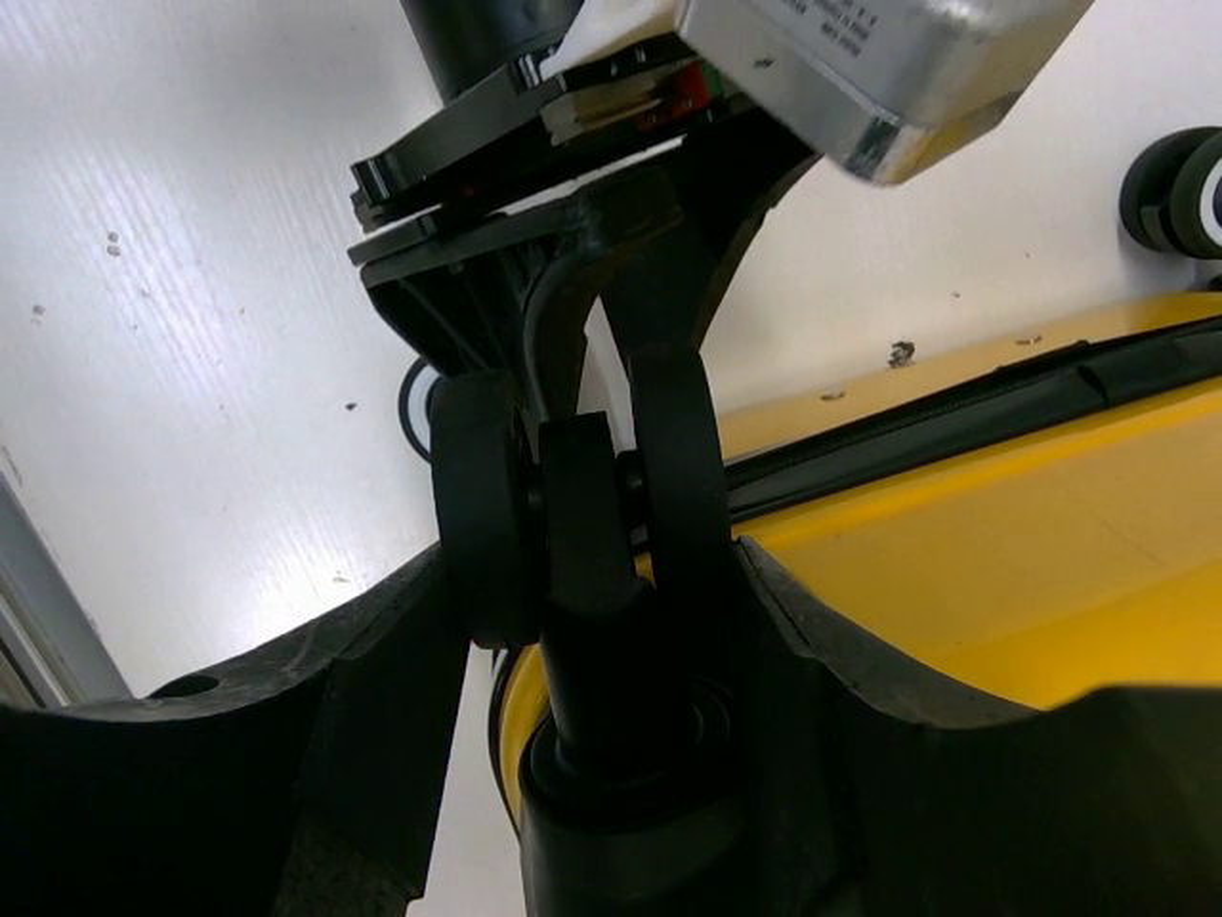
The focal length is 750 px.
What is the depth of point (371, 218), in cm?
18.3
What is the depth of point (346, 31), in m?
0.283
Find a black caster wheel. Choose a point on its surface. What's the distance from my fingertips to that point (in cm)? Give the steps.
Where the fingertips would meet: pixel (598, 549), depth ≈ 14.9 cm
Black caster wheel: pixel (1169, 195), depth ≈ 32.1 cm
Forward = object depth - fingertip depth = 32.1 - 14.9 = 17.2 cm
Right of the fingertips ≈ 24.1 cm
Down from the fingertips ≈ -13.1 cm
Straight-line distance = sqrt(forward^2 + right^2 + down^2) = sqrt(17.2^2 + 24.1^2 + (-13.1)^2) = 32.4 cm
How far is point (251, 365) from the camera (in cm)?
31.1
